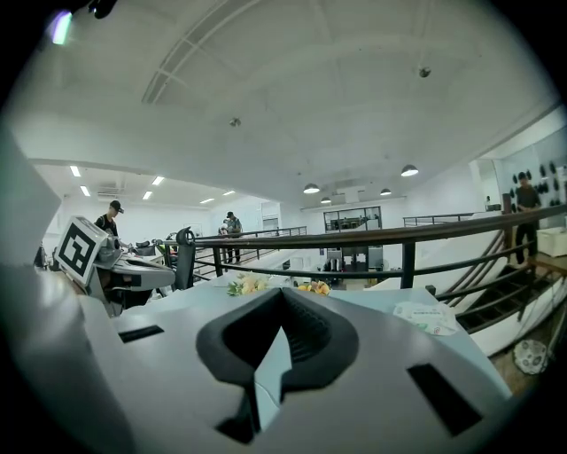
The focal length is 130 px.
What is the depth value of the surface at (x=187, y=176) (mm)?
2616 mm
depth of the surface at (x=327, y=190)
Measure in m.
5.900 m
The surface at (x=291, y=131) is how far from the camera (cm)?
289.1 cm
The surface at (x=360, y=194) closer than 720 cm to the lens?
yes
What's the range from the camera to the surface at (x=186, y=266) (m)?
0.957 m
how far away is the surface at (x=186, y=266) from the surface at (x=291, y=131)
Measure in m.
3.410 m
